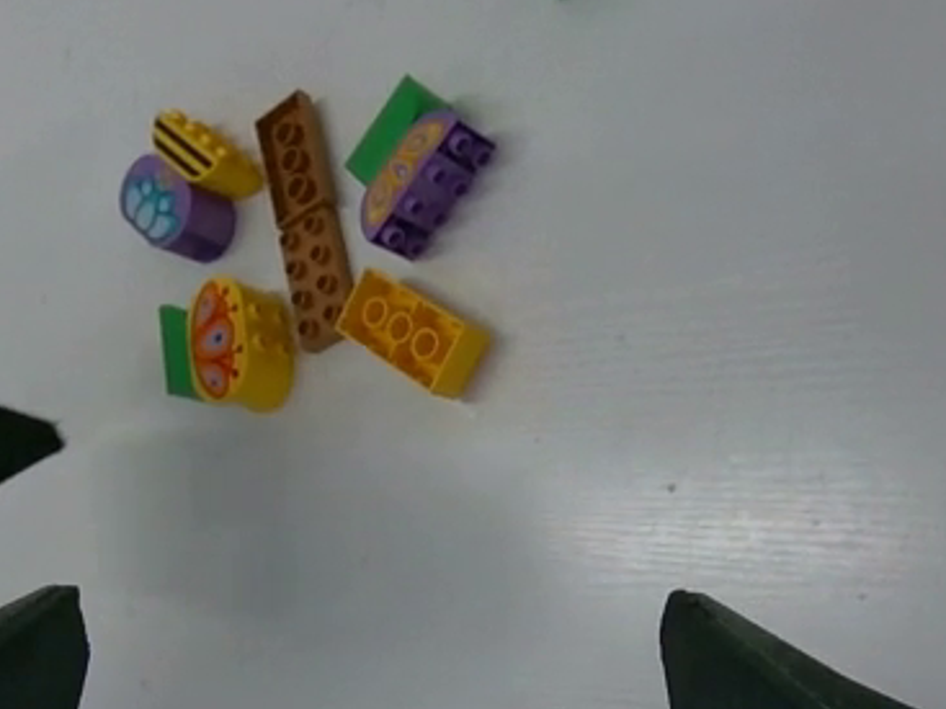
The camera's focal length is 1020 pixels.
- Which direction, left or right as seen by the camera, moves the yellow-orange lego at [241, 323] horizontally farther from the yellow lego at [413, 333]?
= left
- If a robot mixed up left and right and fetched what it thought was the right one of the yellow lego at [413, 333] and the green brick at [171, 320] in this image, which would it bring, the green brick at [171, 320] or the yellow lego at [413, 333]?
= the green brick
